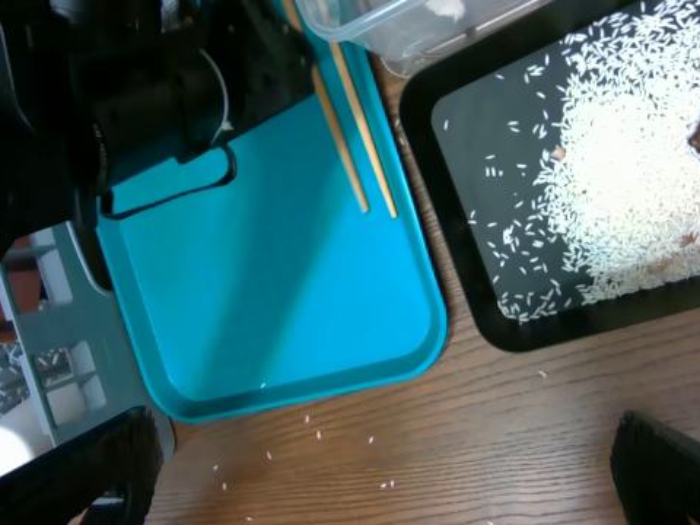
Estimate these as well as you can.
straight-line distance the black tray at (x=506, y=328) to the teal tray at (x=286, y=292) - 18 cm
lens-to-black tray at (x=506, y=328) distance - 32 cm
the teal tray at (x=286, y=292) depth - 40 cm
distance camera to point (x=460, y=449) - 35 cm
measured depth of point (x=479, y=393) - 34 cm
straight-line distance point (x=94, y=413) to point (x=390, y=487) - 26 cm
